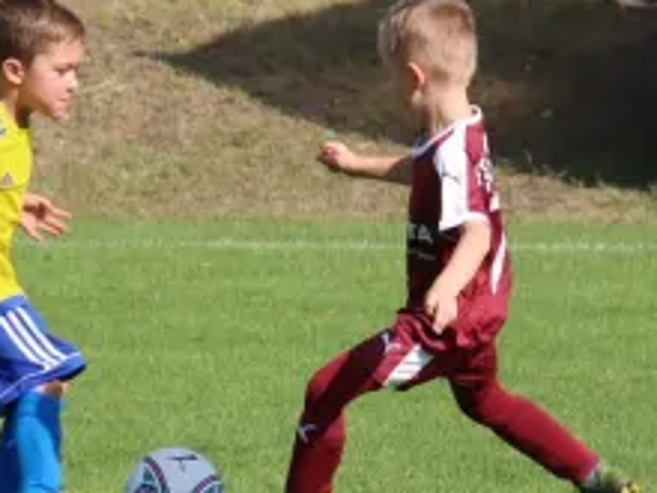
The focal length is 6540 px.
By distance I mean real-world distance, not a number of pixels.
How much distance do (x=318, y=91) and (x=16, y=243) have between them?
33.5ft

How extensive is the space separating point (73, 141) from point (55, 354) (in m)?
25.2

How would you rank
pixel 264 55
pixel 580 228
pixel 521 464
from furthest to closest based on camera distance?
pixel 264 55 → pixel 580 228 → pixel 521 464

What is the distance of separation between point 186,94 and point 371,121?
1.66 m

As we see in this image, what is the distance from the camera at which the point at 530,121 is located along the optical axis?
4432 centimetres

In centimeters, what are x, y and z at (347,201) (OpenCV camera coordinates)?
(12, -28, 4106)

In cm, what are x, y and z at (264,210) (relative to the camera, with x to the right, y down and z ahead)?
(-40, -22, 4079)

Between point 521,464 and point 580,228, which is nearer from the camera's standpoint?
point 521,464

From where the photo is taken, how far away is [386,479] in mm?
20328

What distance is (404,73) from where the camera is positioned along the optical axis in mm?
17372

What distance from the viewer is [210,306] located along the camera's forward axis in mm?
29630

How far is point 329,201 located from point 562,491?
21.4 metres

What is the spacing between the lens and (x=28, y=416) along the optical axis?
1830 cm

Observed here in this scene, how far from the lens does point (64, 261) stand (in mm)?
33591

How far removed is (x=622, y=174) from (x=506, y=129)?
6.26ft

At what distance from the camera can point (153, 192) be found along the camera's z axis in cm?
4161

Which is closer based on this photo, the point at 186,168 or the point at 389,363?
the point at 389,363

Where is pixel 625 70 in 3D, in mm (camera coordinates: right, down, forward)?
(2071, -1228, 45634)

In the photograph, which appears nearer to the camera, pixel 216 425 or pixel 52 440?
pixel 52 440

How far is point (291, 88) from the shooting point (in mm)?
45594

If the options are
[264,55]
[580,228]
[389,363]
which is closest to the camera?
[389,363]

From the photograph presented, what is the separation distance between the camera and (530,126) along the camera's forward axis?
44.1 m

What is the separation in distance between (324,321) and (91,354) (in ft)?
7.33
